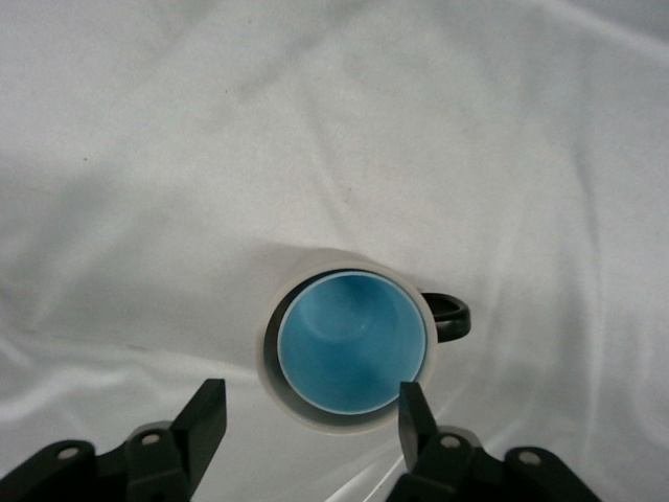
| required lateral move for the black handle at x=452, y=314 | Right. |
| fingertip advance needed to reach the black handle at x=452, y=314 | 9.9 centimeters. |
